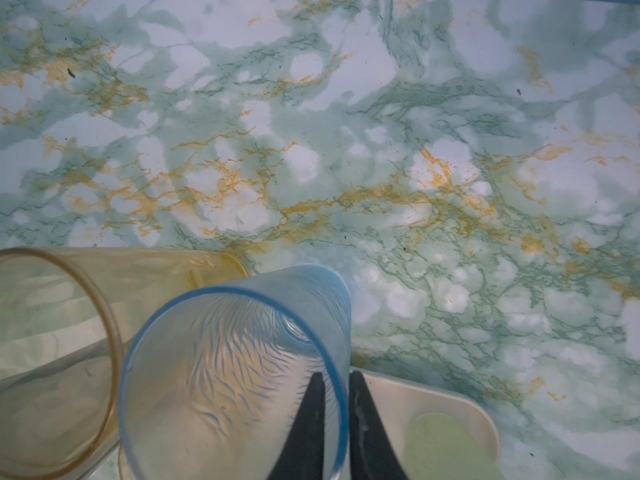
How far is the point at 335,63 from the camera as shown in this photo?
0.724 ft

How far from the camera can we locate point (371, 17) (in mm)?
214

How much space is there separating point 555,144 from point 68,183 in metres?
0.427

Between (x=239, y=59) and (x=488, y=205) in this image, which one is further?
(x=239, y=59)

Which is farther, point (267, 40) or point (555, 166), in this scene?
point (267, 40)

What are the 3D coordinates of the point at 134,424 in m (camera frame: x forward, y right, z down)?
(0.103, -0.067, 0.062)

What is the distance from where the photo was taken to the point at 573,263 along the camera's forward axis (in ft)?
0.637

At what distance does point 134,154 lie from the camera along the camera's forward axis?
0.258 m

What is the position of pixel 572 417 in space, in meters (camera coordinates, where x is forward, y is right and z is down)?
(0.198, 0.194, 0.128)

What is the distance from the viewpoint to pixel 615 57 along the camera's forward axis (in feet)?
0.601

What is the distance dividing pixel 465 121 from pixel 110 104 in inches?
12.46

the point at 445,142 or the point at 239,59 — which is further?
the point at 239,59

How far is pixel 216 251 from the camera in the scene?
24.6cm

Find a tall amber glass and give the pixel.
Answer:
(24, 353)

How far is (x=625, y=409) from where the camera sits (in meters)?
0.192

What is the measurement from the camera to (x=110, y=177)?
263 mm

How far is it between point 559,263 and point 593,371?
80mm

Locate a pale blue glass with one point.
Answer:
(228, 374)

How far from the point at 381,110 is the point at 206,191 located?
0.541 feet
